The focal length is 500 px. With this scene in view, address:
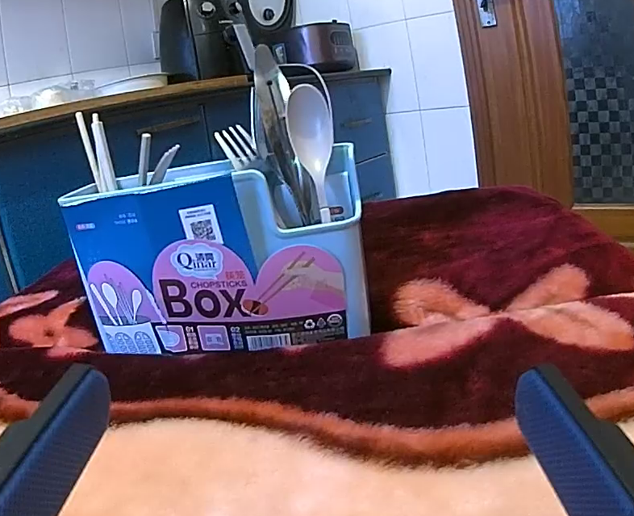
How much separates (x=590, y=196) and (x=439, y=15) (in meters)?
0.707

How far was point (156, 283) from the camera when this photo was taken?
28.4cm

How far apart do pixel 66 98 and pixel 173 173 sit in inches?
34.40

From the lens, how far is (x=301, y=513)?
0.165 metres

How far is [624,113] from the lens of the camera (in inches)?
44.76

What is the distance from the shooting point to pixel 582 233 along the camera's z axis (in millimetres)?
365

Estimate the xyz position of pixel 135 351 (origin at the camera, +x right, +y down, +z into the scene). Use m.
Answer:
(-0.123, 0.065, 0.316)

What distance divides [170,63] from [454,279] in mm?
1149

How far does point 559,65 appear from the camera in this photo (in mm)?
1188

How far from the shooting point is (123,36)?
1289 millimetres

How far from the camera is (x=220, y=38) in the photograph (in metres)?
1.187

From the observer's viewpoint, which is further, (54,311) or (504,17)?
(504,17)

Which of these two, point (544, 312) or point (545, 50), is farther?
point (545, 50)

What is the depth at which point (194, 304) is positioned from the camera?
0.288 m

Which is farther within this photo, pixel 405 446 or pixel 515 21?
pixel 515 21

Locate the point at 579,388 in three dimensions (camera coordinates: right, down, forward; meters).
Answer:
(0.119, 0.061, 0.196)

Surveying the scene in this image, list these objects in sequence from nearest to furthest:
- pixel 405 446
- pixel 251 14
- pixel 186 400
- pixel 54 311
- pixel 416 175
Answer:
pixel 405 446 < pixel 186 400 < pixel 54 311 < pixel 251 14 < pixel 416 175

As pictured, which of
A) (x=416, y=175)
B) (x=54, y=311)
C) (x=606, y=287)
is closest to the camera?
(x=606, y=287)

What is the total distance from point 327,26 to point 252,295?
4.202 feet

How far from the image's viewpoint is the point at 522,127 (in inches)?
51.66

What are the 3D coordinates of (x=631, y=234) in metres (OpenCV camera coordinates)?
(0.920, -0.055, 1.234)

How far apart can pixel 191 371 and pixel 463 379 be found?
155 millimetres

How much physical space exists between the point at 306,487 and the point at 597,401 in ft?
0.420
